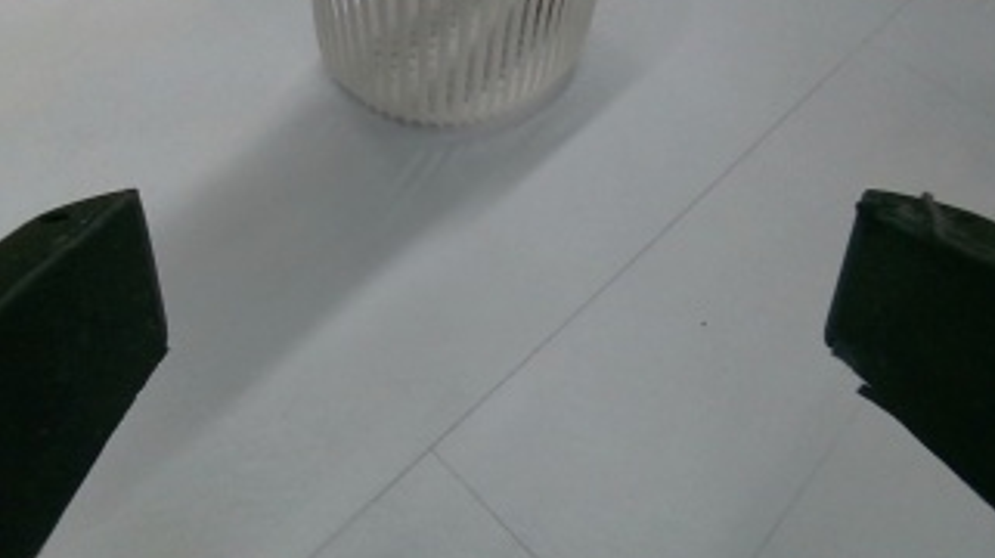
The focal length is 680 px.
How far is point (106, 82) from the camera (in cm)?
28.7
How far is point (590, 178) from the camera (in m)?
0.279
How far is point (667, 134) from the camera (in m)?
0.295
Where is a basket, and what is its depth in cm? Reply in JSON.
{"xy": [454, 13], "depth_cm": 23.0}
